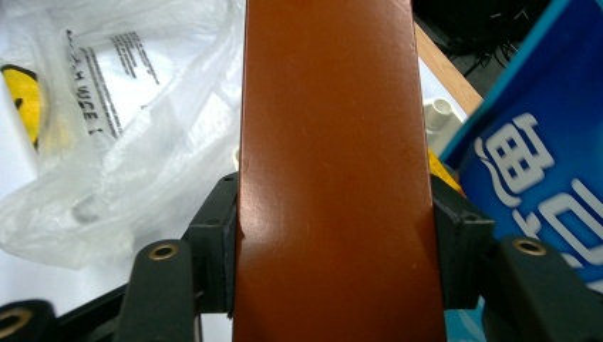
For the log: distance between the surface at column 359, row 228 and the brown box at column 330, row 143?
Answer: 23 mm.
What distance is there between the blue pouch at column 541, row 164 and the surface at column 487, row 84?
Answer: 1560 mm.
Estimate the distance between the camera and the blue pouch at column 541, row 164.
Answer: 146 mm.
Where along the depth axis is the brown box at column 330, row 143, counting from the camera?
Answer: 80 mm.
